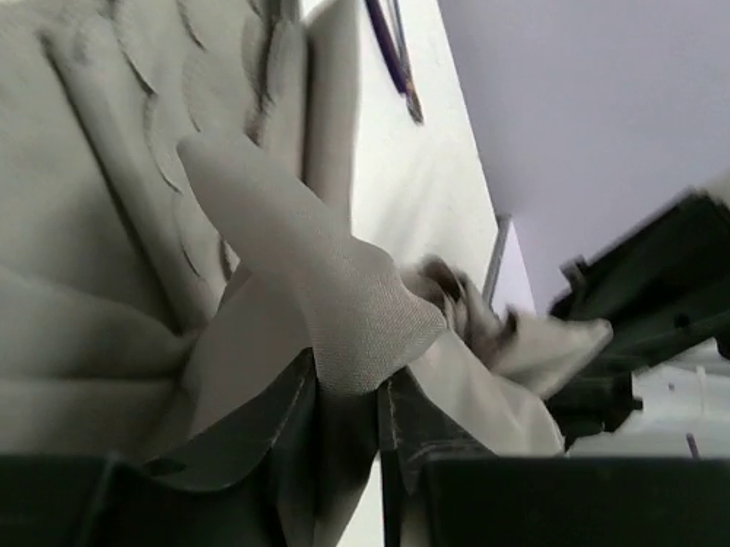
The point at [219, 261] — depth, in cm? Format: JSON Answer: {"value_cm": 26.3}
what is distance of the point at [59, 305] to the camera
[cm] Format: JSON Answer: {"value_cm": 19.2}
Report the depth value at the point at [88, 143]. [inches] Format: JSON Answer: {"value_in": 8.3}
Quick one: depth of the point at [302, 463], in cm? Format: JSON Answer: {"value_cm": 9.6}
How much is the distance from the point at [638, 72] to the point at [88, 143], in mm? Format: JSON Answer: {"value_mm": 615}
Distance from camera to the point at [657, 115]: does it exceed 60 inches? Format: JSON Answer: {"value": false}
